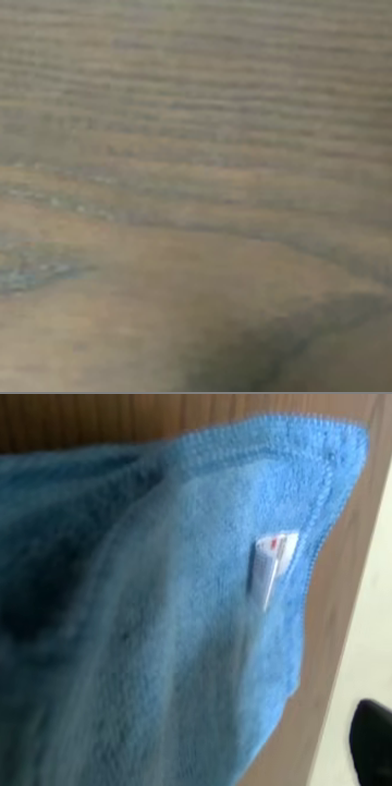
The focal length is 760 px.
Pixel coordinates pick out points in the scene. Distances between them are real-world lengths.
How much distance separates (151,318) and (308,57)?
9.1 centimetres

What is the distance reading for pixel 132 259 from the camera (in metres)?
0.200

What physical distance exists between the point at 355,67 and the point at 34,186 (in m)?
0.099

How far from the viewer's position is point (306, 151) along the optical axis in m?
0.212

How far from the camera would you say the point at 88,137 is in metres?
0.216

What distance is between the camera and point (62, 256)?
0.200 metres

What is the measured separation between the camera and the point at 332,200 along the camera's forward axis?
0.672ft

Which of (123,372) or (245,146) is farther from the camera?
(245,146)

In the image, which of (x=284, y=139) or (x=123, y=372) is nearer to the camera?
(x=123, y=372)

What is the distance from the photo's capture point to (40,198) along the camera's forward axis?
208mm

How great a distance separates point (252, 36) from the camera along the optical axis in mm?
230

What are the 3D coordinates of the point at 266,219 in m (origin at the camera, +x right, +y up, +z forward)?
(0.019, -0.006, 0.203)

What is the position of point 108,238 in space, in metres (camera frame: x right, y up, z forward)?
(-0.022, -0.011, 0.202)

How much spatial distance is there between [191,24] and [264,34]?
0.022 meters

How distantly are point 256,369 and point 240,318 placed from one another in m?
0.014

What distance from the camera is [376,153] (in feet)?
0.691

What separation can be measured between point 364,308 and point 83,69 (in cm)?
10.6

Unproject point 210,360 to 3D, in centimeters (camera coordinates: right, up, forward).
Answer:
(0.4, -4.0, 18.7)

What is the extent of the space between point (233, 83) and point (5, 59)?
67mm

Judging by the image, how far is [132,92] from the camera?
8.77 inches
